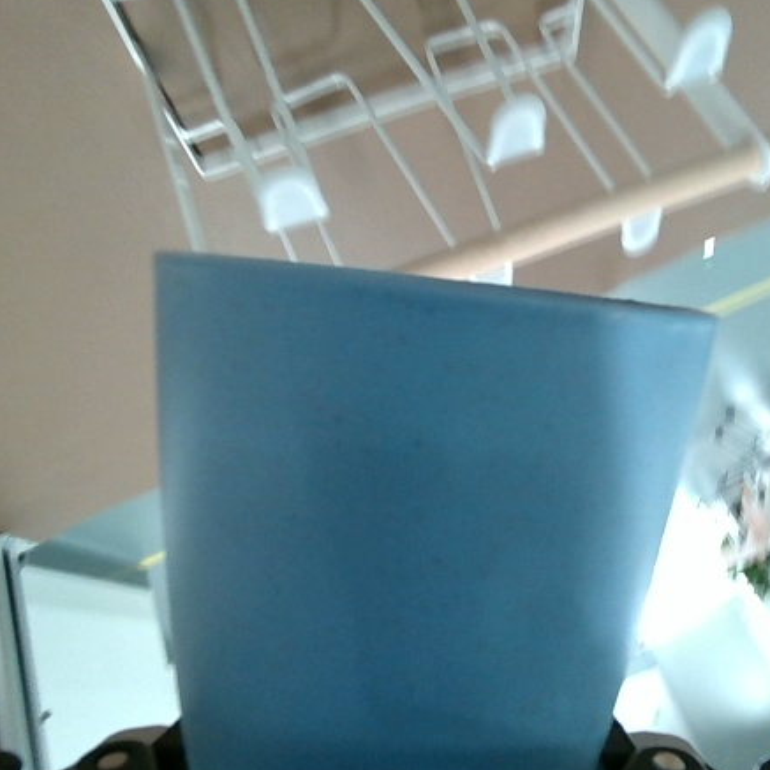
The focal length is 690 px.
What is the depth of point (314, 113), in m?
0.373
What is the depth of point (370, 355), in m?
0.074
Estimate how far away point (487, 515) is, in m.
0.081
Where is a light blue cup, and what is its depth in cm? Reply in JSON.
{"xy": [413, 552], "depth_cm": 8.2}
